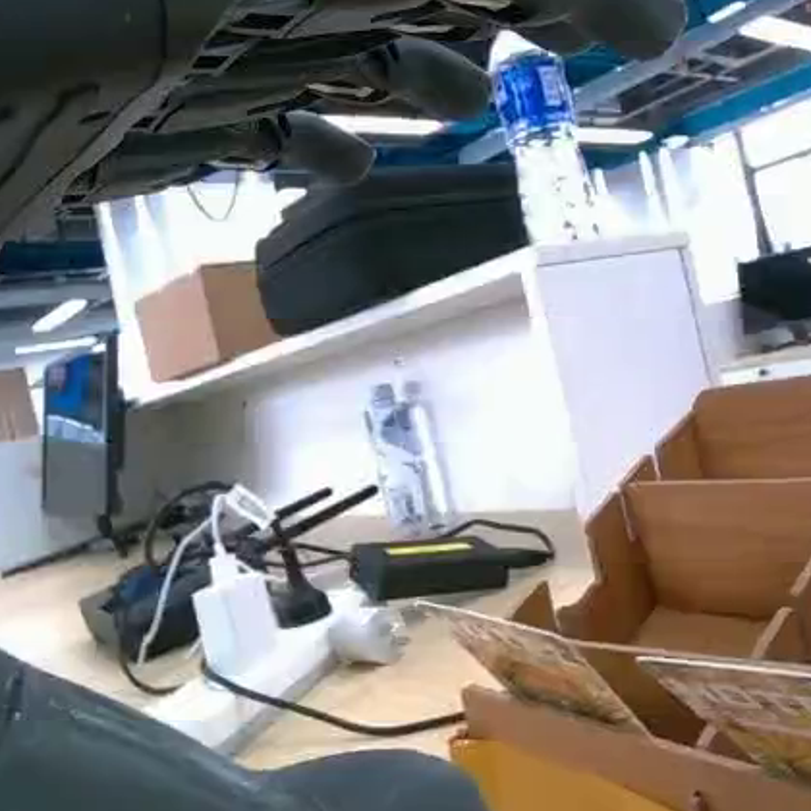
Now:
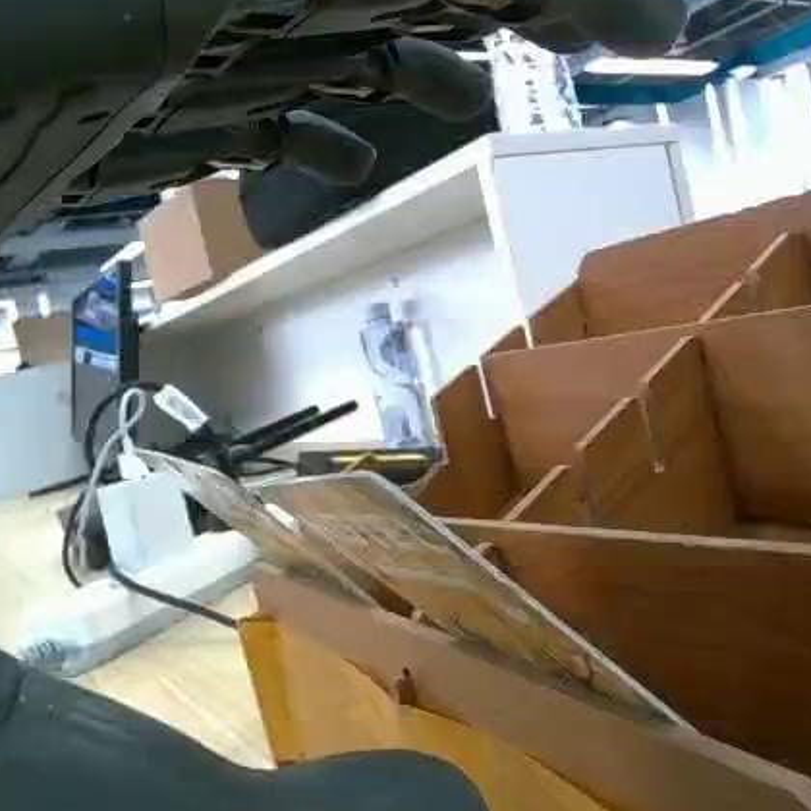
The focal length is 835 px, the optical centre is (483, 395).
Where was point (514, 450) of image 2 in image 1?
[655, 571]
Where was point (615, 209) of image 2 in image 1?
[638, 309]
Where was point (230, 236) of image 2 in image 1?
[242, 321]
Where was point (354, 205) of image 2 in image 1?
[384, 301]
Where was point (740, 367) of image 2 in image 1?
out of view
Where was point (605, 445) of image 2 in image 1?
out of view
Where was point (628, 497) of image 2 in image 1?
out of view
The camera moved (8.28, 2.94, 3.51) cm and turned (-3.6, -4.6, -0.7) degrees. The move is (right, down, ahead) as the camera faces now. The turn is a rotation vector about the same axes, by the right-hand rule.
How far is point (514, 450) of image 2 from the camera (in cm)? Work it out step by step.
Same point in image 1: (655, 571)
Lens distortion: small
Corrected for the turn = (655, 571) rotated by (3.6, 4.6, 0.7) degrees = (722, 522)
Shift in x = 722 - 514 = 208 px
Pixels from centre = 722 - 483 = 239 px
Depth = (focal length * move right - pixels from centre * move ahead) / shift = (835 * 8.28 - 239 * 3.51) / 208 = (6913.8 - 838.89) / 208 = 6074.91 / 208 = 29.2 cm
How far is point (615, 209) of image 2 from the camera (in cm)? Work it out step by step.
Same point in image 1: (638, 309)
Lens distortion: small
Corrected for the turn = (638, 309) rotated by (3.6, 4.6, 0.7) degrees = (712, 256)
Shift in x = 712 - 615 = 97 px
Pixels from centre = 712 - 483 = 229 px
Depth = (focal length * move right - pixels from centre * move ahead) / shift = (835 * 8.28 - 229 * 3.51) / 97 = (6913.8 - 803.79) / 97 = 6110.01 / 97 = 63.0 cm
